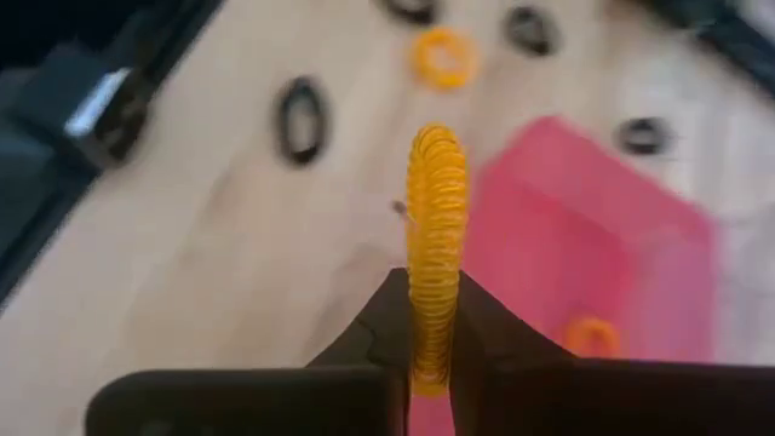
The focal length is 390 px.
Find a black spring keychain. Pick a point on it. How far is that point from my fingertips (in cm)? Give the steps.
Where the fingertips would meet: pixel (421, 286), depth ≈ 10.9 cm
Black spring keychain: pixel (299, 155), depth ≈ 26.2 cm
Ahead = object depth - fingertip depth = 26.2 - 10.9 = 15.3 cm
Right of the fingertips ≈ -6.7 cm
Down from the fingertips ≈ -6.2 cm
Total distance = √(ahead² + right² + down²) = √(15.3² + (-6.7)² + (-6.2)²) = 17.8 cm
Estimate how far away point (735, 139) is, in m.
0.450
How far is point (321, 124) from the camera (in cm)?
27.2
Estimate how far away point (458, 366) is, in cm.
7.7
